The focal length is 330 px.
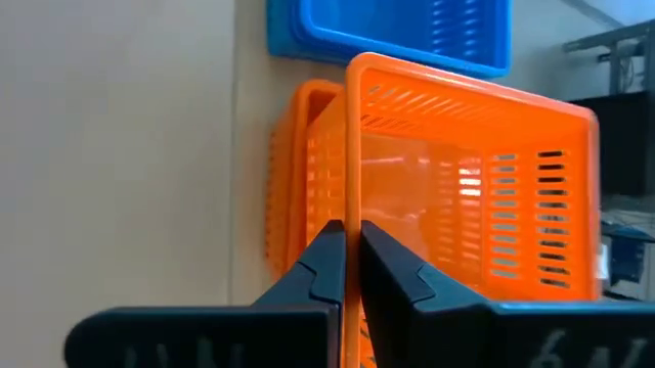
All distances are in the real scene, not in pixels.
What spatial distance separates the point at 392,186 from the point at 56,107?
27.4 centimetres

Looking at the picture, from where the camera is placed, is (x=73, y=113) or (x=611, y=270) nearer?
(x=73, y=113)

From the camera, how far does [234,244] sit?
34.5cm

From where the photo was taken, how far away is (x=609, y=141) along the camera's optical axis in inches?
67.60

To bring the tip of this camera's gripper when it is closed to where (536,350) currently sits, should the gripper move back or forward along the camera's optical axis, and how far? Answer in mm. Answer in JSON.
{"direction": "back", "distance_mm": 73}

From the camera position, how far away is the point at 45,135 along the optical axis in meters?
0.264

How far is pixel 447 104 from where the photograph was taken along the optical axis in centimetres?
15.4

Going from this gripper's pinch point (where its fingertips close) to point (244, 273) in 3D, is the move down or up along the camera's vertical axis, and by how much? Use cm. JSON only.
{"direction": "down", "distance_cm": 7.4}

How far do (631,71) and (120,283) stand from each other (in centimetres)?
293.7

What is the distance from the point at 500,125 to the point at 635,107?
205.4 cm

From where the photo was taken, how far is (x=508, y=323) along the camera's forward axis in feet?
0.116

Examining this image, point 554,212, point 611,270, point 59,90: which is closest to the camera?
point 554,212

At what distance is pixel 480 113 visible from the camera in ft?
0.538

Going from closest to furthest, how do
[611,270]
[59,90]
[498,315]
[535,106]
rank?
[498,315] < [535,106] < [59,90] < [611,270]

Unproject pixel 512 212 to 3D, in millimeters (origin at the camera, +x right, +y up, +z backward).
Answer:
(113, -16, -202)

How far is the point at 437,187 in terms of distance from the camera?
211mm

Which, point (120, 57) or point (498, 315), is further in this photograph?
point (120, 57)

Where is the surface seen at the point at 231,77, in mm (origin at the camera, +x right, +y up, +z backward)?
(-98, 110, -338)

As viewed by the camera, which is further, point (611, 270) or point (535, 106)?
point (611, 270)

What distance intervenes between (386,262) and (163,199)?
0.953ft

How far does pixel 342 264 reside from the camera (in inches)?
2.94

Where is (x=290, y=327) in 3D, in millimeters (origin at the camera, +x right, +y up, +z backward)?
(-4, -15, -34)

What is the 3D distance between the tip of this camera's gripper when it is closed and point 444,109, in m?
0.089

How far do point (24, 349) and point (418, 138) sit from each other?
0.345 meters

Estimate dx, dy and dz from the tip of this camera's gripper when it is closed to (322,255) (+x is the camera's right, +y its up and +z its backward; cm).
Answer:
(-1.2, 0.2, 3.1)

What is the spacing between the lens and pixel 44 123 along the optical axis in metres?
0.263

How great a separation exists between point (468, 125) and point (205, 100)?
250mm
